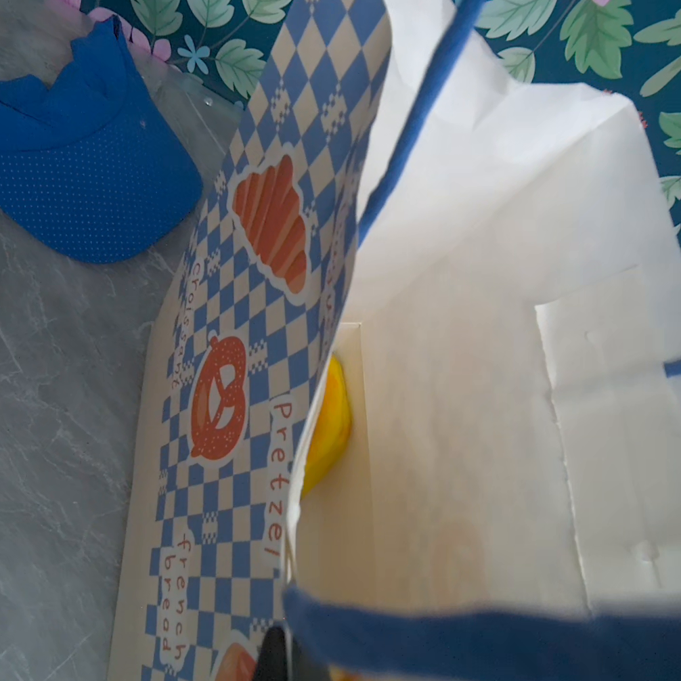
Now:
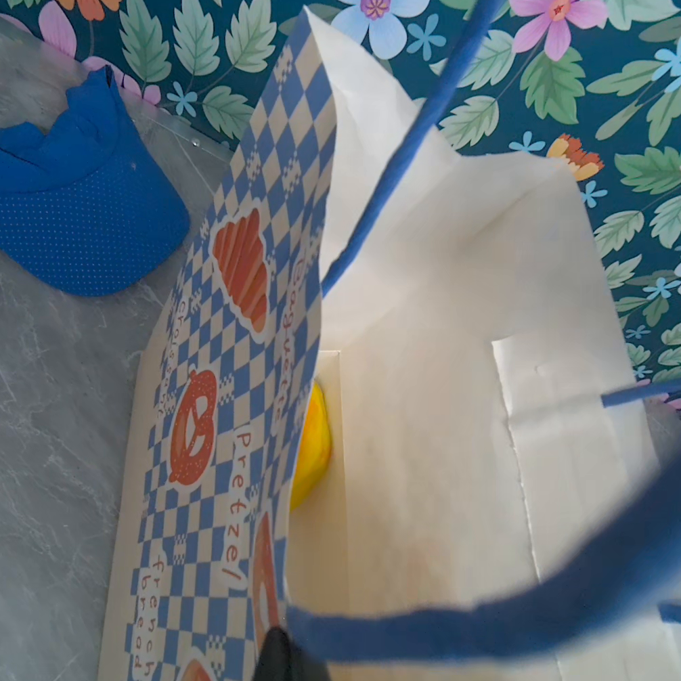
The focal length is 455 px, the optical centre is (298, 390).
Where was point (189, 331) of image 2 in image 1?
[207, 295]
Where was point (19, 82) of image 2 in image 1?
[21, 33]
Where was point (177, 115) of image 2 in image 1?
[188, 72]
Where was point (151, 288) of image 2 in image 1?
[161, 256]
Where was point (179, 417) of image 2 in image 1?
[199, 387]
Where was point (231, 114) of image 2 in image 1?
[246, 70]
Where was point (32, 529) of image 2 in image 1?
[40, 506]
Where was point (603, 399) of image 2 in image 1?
[666, 367]
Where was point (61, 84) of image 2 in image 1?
[66, 36]
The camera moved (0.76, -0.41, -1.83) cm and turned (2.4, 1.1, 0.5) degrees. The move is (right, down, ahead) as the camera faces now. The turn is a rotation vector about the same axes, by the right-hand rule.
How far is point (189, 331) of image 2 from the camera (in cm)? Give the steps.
Same point in image 1: (207, 295)
Lens distortion: small
Without the rotation = (207, 295) rotated by (-2.4, -1.1, -0.5) degrees = (198, 315)
Parallax in y = 315 - 331 = -16 px
Pixels from centre = 315 - 390 = -75 px
Depth = (focal length × move down - pixels from centre × move ahead) / parallax = (455 × (-0.41) - (-75) × (-1.83)) / (-16) = (-186.55 - 137.25) / (-16) = -323.8 / (-16) = 20.2 cm
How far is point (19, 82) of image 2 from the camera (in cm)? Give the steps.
Same point in image 1: (21, 33)
Lens distortion: small, but non-square pixels can throw off triangulation
Estimated depth ≈ 42.5 cm
